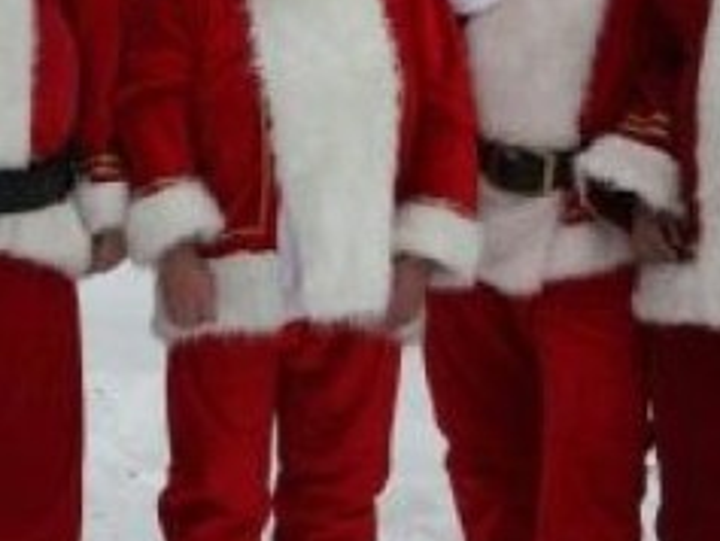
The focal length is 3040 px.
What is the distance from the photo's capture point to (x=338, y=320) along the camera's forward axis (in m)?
4.86

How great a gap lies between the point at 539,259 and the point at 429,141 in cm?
27

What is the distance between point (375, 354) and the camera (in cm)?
496

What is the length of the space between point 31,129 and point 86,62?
15cm

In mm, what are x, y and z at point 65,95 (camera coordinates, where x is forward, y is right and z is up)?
(4869, -467, 278)

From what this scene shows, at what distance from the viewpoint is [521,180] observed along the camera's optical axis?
16.4 feet

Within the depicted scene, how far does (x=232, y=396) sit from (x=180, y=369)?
0.10 m

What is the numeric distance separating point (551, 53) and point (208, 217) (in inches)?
25.2

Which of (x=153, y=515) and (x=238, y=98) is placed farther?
(x=153, y=515)

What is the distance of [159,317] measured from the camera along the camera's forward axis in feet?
16.2

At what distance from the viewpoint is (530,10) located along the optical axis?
196 inches

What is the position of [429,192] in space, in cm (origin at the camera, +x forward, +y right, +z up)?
(489, 11, 12)

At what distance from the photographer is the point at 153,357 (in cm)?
742

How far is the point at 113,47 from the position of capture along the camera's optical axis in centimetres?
491

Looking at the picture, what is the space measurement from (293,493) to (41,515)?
0.41 m

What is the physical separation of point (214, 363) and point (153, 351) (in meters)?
2.64

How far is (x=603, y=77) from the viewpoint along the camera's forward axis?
4970 mm

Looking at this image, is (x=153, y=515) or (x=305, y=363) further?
(x=153, y=515)

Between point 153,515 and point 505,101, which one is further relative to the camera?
point 153,515

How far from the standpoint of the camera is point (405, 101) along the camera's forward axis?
4.90 m

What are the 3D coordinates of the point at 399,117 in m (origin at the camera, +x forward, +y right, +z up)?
(4.90, 0.06, 0.25)
